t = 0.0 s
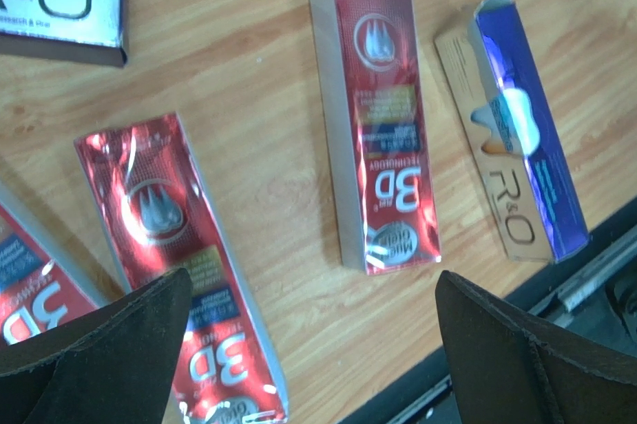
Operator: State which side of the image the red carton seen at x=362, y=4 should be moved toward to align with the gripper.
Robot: left
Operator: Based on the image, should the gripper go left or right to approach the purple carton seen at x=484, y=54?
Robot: right
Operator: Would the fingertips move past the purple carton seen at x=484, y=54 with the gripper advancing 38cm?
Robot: yes
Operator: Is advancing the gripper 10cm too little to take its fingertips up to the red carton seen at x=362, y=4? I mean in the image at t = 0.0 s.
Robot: yes
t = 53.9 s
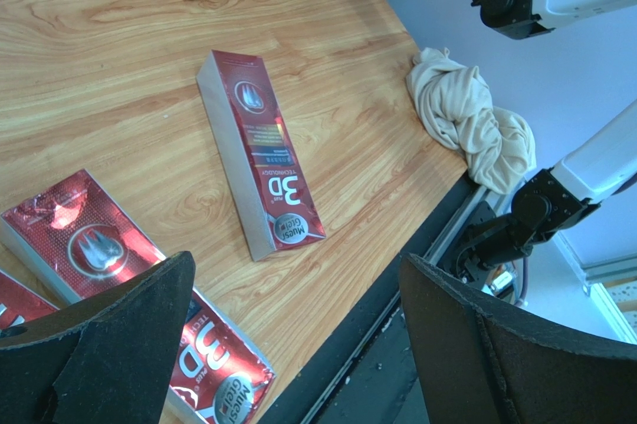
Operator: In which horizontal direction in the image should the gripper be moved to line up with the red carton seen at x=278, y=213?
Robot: left
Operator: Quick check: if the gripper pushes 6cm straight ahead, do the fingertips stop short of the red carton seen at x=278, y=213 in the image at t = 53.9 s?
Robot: yes
